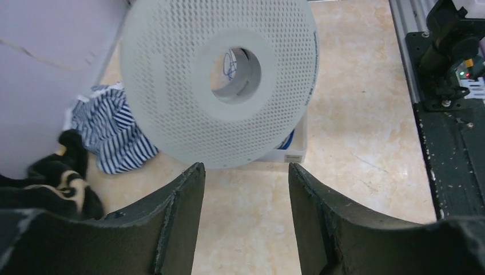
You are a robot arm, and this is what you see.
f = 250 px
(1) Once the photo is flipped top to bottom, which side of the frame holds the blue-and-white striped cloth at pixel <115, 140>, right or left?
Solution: Left.
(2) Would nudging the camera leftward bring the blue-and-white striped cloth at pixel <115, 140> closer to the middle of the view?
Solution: Yes.
